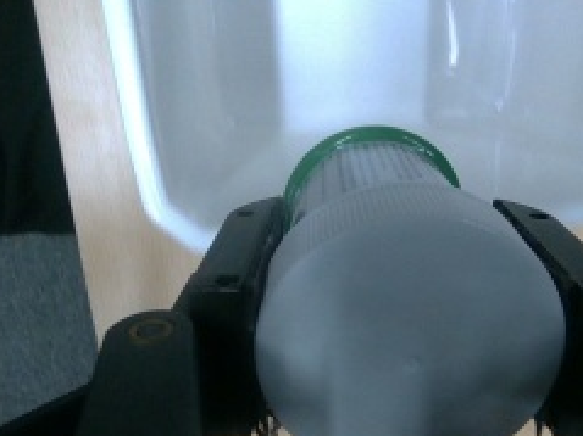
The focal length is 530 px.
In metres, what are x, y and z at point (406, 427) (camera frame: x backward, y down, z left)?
(-0.076, 0.031, -0.017)

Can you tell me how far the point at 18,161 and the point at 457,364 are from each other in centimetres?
28.6

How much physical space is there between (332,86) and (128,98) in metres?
0.10

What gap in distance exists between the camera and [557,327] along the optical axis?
0.07 m

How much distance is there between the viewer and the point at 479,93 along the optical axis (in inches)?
10.58

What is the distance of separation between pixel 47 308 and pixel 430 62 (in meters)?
0.95

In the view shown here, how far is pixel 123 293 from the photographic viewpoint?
0.969 feet

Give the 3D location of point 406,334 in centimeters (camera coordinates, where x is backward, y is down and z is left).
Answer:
(-7.3, 1.6, -1.6)

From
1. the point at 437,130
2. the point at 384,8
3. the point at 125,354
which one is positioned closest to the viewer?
the point at 125,354

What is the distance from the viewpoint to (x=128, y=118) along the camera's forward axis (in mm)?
263

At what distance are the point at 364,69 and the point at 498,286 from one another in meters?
0.21

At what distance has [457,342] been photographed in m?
0.07

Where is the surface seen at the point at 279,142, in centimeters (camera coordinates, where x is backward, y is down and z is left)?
(-27.3, -3.9, 0.6)

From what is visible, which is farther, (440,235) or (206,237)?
(206,237)

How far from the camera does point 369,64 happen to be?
0.857 ft

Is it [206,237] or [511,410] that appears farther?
[206,237]

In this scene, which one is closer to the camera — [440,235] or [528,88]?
[440,235]

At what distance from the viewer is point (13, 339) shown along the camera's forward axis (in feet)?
3.41

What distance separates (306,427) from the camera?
0.255ft

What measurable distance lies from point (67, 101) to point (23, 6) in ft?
0.21

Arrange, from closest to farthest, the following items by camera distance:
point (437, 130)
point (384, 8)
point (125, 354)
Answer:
point (125, 354) < point (384, 8) < point (437, 130)

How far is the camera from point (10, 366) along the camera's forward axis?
41.78 inches
